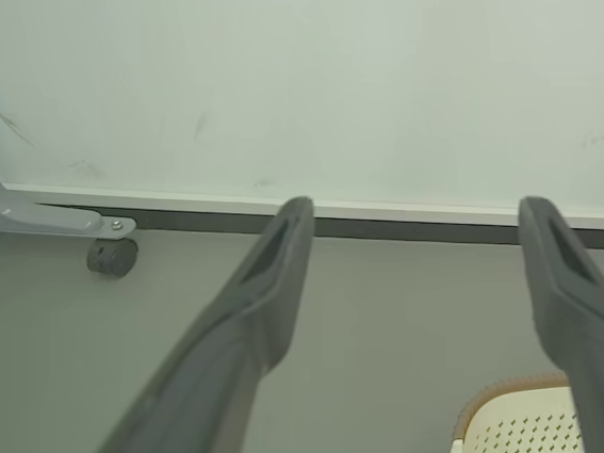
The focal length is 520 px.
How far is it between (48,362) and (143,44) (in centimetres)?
40.5

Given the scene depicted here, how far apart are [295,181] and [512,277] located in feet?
1.174

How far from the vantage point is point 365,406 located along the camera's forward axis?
0.605m

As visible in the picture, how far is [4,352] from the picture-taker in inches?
27.57

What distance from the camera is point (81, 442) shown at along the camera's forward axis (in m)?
0.602

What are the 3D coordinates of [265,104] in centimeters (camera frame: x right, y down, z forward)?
(-4.6, -16.4, 70.9)

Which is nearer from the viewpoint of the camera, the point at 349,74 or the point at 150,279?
the point at 349,74

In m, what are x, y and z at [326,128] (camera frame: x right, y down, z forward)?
(0.036, -0.136, 0.716)

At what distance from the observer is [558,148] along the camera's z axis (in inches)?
26.64

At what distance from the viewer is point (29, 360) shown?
0.687 meters

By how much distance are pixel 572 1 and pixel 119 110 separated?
2.003 ft

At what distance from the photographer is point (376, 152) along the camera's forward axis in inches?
28.60

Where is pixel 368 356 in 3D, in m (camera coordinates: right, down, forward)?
(0.086, 0.166, 0.658)

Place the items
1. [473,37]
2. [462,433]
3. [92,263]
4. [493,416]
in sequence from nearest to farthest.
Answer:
1. [462,433]
2. [493,416]
3. [473,37]
4. [92,263]

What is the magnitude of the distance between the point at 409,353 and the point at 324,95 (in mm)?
358

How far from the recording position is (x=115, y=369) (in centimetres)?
67.0

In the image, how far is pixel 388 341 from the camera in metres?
0.671

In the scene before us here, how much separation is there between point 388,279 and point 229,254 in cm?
24.1

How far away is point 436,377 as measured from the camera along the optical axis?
62.5 centimetres

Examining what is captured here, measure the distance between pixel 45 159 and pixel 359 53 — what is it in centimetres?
48.0

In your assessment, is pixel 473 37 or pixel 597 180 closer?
pixel 473 37

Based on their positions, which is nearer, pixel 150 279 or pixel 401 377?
pixel 401 377

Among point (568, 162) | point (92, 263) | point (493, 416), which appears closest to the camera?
point (493, 416)
